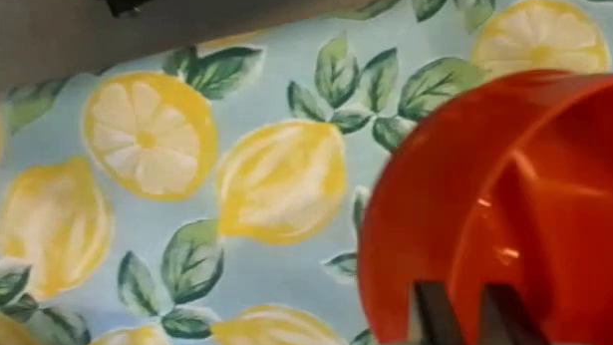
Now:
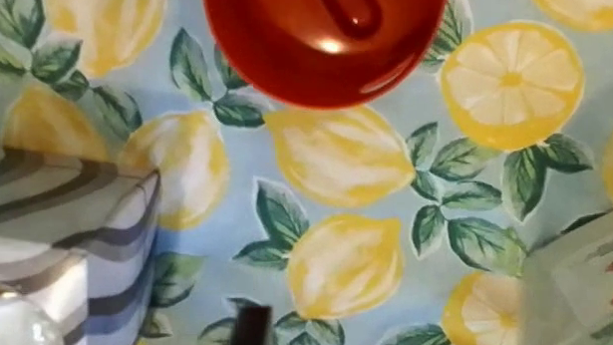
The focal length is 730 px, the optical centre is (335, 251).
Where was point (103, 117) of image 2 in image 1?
[52, 336]
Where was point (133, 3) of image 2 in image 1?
[81, 230]
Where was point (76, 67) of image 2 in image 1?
[25, 290]
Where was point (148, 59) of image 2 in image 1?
[96, 280]
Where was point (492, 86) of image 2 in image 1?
hidden
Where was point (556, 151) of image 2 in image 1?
out of view
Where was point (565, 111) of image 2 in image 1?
hidden
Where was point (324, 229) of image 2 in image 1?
out of view
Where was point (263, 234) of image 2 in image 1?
out of view
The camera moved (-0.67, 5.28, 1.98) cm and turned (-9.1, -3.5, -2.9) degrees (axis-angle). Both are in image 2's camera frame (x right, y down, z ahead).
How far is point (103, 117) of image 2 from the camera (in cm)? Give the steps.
Match in image 1: (52, 336)
Lens distortion: small
With the camera's turn undone = (52, 336) rotated by (9.1, 3.5, 2.9) degrees = (102, 206)
Disparity in y = 206 − 117 = 89 px
Pixels from centre = 206 − 251 = -45 px
Depth = (focal length × move down − pixels from centre × move ahead) ÷ disparity = (730 × 5.28 − (-45) × 1.98) ÷ 89 = (3854.4 − (-89.1)) ÷ 89 = 3943.5 ÷ 89 = 44.3 cm
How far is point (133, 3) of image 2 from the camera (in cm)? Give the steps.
Match in image 1: (81, 230)
Lens distortion: small
With the camera's turn undone = (81, 230) rotated by (9.1, 3.5, 2.9) degrees = (130, 102)
Disparity in y = 102 − 3 = 99 px
Pixels from centre = 102 − 251 = -149 px
Depth = (focal length × move down − pixels from centre × move ahead) ÷ disparity = (730 × 5.28 − (-149) × 1.98) ÷ 99 = (3854.4 − (-295.02)) ÷ 99 = 4149.42 ÷ 99 = 41.9 cm
